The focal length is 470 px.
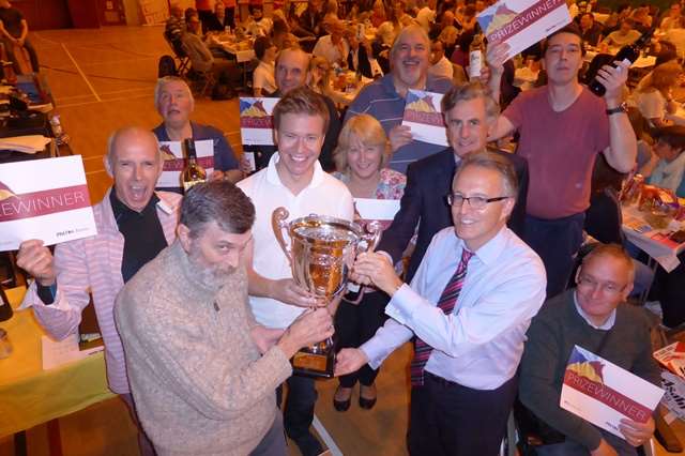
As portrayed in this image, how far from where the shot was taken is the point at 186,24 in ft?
36.1

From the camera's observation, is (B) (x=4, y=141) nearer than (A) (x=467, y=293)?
No

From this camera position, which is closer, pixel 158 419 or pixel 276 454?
pixel 158 419

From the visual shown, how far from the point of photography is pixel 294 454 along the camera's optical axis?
3143 millimetres

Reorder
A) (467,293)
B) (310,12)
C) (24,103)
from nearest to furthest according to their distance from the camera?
(467,293), (24,103), (310,12)

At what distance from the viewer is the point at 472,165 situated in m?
1.91

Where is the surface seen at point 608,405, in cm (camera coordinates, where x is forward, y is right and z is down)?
(231, 131, 87)

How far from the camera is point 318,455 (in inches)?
116

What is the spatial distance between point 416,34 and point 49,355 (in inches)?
125

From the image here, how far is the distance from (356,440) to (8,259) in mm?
3065

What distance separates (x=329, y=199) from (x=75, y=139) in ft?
26.2

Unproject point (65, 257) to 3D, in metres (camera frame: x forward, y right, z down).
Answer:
(2.06, -1.21, 0.13)

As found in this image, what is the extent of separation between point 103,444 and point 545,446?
9.18 ft

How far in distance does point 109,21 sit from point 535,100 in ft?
70.2

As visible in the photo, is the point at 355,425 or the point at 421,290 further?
the point at 355,425

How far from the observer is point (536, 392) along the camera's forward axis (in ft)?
7.73

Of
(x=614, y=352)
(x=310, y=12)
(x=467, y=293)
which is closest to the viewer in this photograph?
(x=467, y=293)

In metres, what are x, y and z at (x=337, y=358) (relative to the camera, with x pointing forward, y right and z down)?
(2.19, -0.02, 0.61)

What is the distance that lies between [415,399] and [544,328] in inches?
30.8

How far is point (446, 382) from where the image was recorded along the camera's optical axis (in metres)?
2.13

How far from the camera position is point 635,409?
227cm

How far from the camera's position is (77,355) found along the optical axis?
236 cm

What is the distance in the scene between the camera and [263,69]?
6422mm
